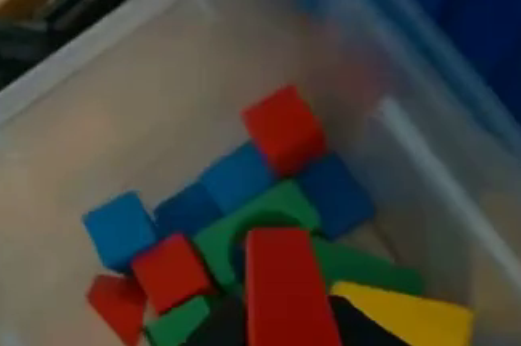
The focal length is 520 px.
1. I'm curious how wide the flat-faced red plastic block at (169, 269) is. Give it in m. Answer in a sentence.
The flat-faced red plastic block at (169, 269) is roughly 0.030 m across.
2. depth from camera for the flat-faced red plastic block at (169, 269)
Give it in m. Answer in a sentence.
Seen from the camera, the flat-faced red plastic block at (169, 269) lies at a depth of 0.249 m.
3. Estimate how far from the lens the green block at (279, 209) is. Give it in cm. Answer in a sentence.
From the viewpoint of this photo, the green block at (279, 209) is 26.4 cm away.
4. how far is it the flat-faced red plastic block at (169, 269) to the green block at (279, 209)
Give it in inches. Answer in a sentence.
Measured in 3D, the distance from the flat-faced red plastic block at (169, 269) to the green block at (279, 209) is 2.5 in.
